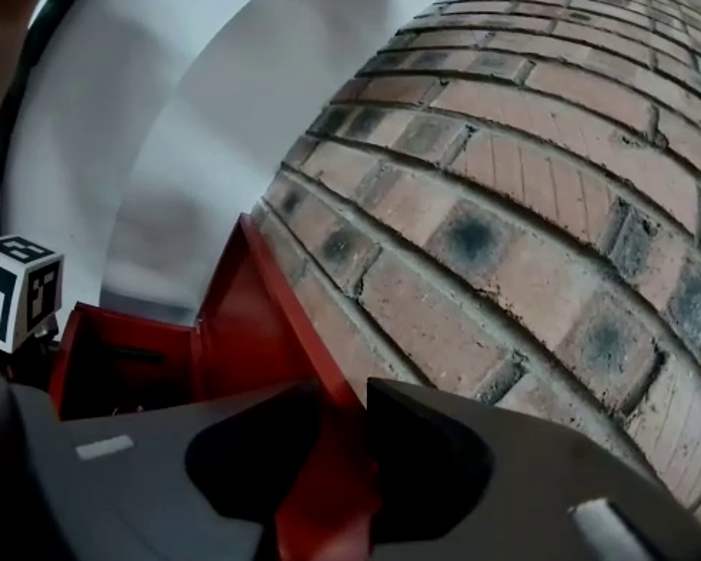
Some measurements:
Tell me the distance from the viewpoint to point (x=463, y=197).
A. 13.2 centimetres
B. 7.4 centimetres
A.
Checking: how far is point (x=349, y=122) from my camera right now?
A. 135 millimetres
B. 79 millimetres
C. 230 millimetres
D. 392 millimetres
C.
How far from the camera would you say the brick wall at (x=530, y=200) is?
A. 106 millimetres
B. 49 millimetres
A.
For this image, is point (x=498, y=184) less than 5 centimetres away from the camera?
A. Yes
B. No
B.
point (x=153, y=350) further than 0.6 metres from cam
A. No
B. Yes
A.
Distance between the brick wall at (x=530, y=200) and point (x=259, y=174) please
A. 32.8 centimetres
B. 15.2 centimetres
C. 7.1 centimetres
A.
